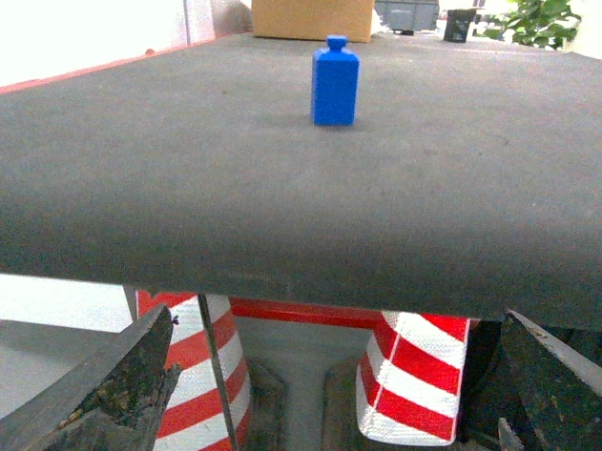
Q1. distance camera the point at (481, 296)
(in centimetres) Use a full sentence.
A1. The point at (481, 296) is at a depth of 26.8 cm.

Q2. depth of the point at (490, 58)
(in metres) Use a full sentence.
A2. Relative to the camera, the point at (490, 58) sits at a depth of 1.157 m.

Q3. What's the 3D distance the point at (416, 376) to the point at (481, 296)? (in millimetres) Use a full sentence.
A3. The point at (416, 376) and the point at (481, 296) sit about 565 mm from each other.

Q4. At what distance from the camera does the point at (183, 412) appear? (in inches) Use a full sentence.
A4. The point at (183, 412) has a depth from the camera of 28.7 in.

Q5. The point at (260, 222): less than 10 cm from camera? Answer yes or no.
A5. no

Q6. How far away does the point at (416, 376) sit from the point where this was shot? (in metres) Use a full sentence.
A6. The camera is separated from the point at (416, 376) by 0.760 m.

